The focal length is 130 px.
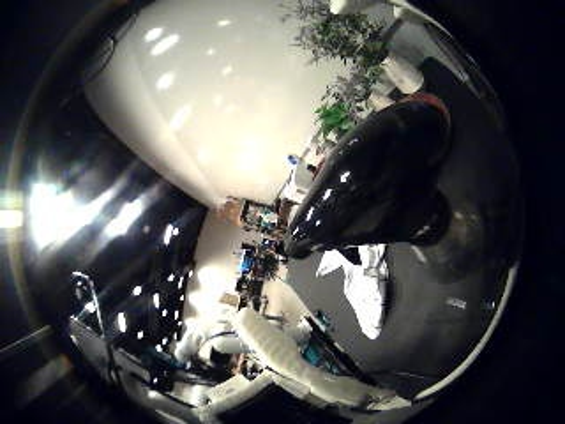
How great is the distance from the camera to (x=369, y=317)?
8.26 inches

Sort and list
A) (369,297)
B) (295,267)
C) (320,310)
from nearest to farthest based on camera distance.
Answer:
1. (369,297)
2. (320,310)
3. (295,267)

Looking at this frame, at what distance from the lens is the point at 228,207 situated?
2545 millimetres

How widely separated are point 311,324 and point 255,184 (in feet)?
5.73

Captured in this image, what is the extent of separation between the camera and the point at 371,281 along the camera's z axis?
0.761ft

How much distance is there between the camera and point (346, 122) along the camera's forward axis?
361mm

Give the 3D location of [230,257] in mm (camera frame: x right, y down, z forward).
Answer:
(-1881, 1705, 4562)

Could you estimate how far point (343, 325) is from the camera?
11.24 inches

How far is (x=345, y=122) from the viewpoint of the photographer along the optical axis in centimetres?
36.7

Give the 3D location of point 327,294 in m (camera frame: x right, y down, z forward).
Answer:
(0.168, 0.307, 0.426)

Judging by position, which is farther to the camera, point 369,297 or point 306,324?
point 306,324

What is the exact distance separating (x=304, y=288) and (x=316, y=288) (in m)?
0.11

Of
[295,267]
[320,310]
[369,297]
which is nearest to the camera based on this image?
[369,297]

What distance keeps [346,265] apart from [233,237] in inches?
194.41

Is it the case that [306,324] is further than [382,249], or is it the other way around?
[306,324]

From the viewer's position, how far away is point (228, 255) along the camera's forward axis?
4568 mm

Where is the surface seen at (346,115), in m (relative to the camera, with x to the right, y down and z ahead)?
(0.211, -0.308, 0.347)

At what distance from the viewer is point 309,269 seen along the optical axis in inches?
24.76

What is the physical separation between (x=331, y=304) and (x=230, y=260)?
4.85m

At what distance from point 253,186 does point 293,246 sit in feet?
6.53

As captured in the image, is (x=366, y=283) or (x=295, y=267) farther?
(x=295, y=267)

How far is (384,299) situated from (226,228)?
5.23 m

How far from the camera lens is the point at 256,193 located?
2.18 meters
